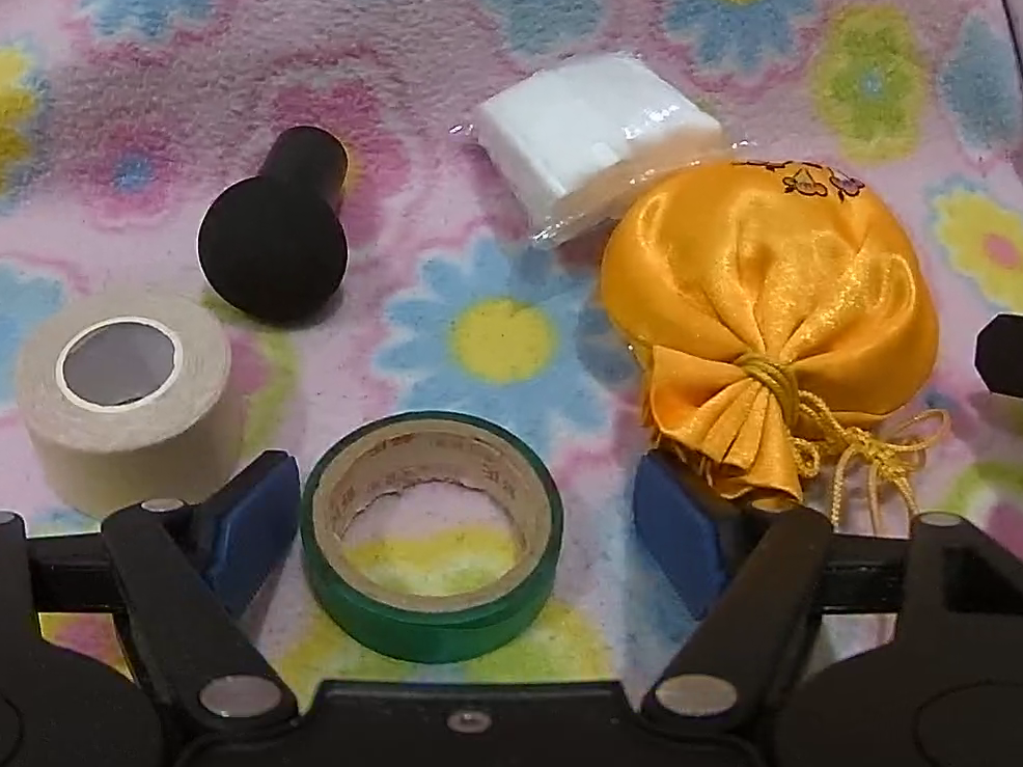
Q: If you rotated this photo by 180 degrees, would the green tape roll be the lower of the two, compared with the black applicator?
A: no
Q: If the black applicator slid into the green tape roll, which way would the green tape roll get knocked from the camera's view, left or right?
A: right
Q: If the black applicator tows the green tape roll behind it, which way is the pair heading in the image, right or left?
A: left
